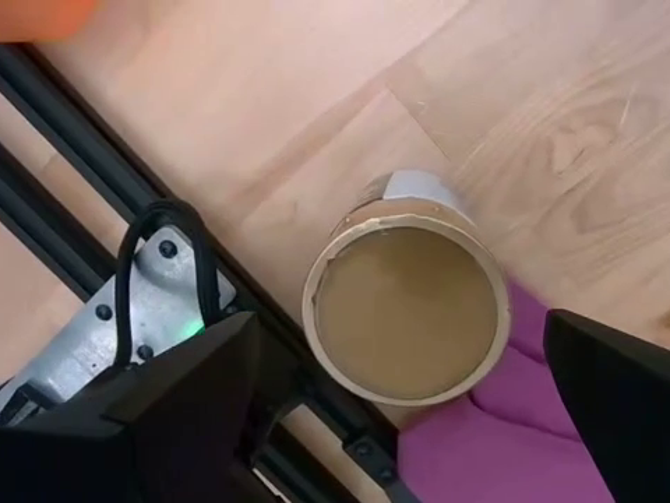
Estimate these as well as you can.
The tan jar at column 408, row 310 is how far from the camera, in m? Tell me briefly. 0.129m or so.
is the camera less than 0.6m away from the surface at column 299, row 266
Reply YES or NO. YES.
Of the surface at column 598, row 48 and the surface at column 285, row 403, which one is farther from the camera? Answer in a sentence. I think the surface at column 285, row 403.
